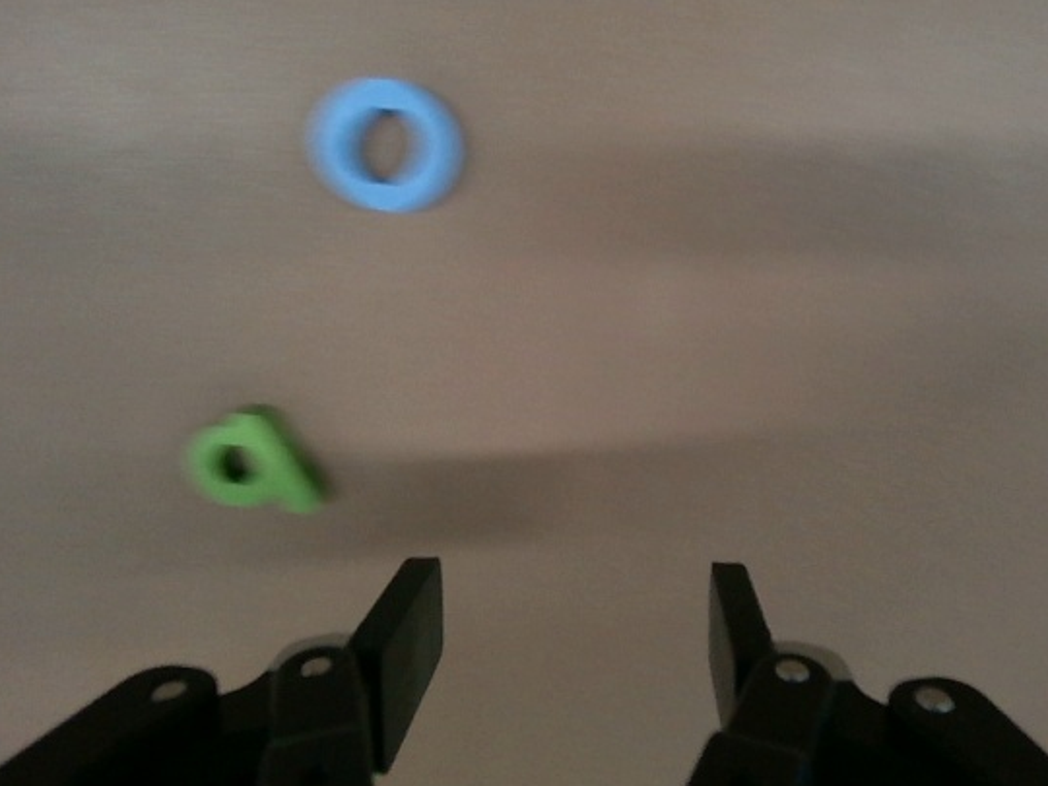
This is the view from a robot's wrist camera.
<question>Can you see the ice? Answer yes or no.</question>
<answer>No</answer>
<question>Point to a green letter.</question>
<answer><251, 457></answer>
